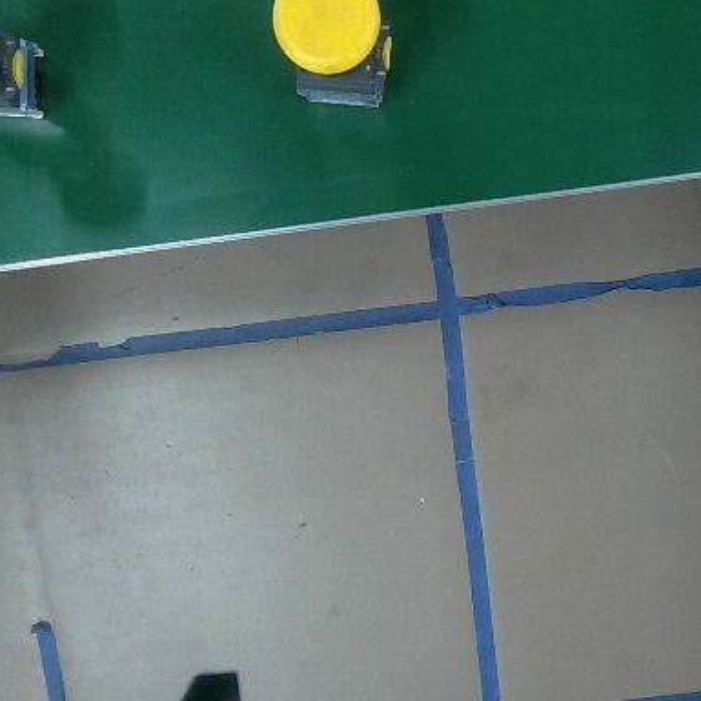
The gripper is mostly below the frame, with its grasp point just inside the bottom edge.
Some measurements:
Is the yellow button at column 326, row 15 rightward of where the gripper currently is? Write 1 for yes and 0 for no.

0

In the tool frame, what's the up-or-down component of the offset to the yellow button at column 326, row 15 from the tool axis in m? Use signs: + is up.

+0.18

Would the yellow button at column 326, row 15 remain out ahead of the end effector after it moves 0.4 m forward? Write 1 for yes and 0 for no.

0

